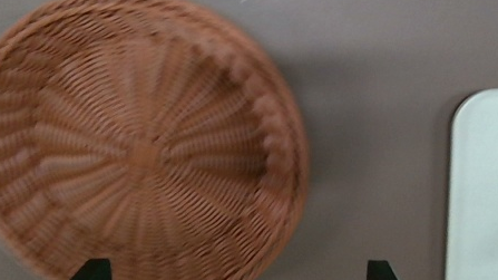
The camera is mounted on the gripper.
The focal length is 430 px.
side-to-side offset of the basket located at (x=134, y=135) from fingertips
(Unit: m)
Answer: 0.117 meters to the left.
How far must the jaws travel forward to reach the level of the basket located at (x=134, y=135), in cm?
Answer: Estimated 24.1 centimeters.
